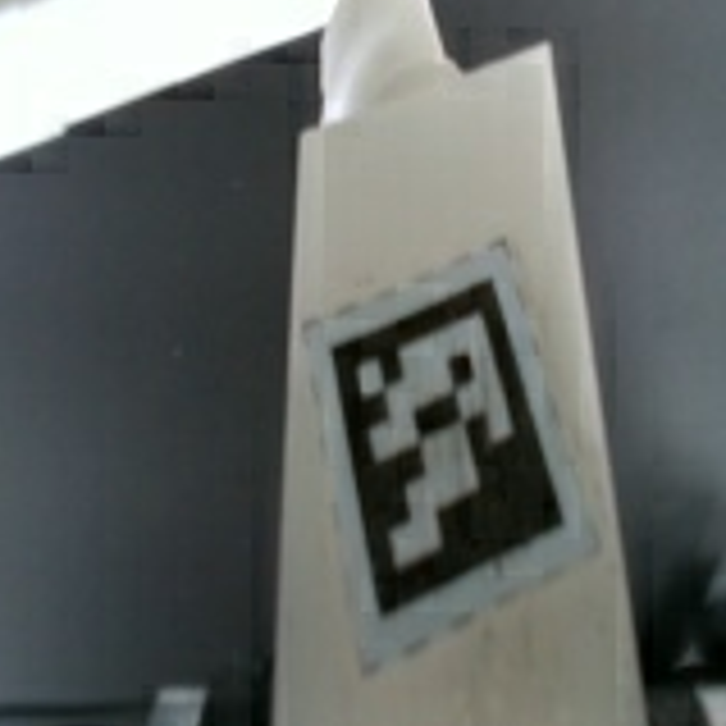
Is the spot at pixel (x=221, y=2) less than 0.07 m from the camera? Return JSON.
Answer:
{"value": false}
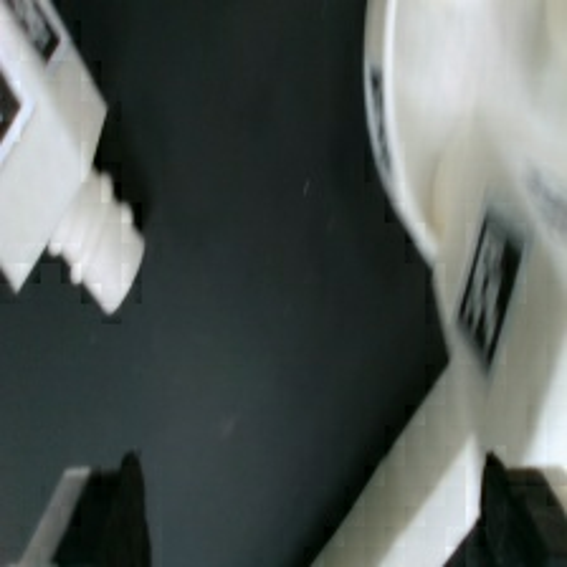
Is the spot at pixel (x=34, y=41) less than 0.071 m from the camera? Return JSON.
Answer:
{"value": false}
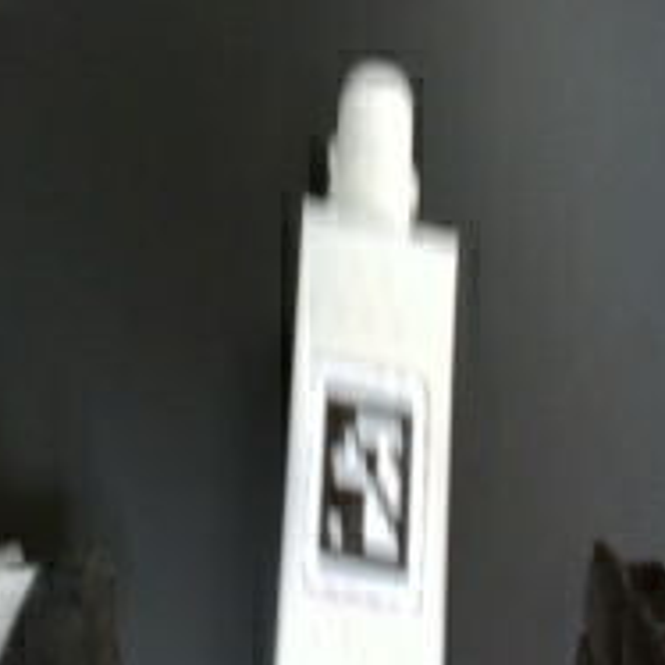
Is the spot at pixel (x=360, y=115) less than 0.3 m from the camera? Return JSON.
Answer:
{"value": true}
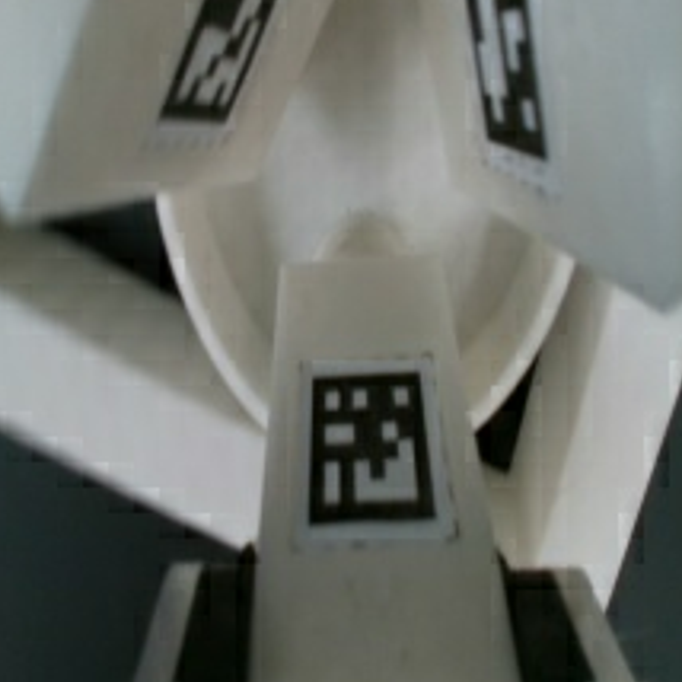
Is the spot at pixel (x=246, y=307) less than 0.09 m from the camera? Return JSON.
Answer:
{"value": false}
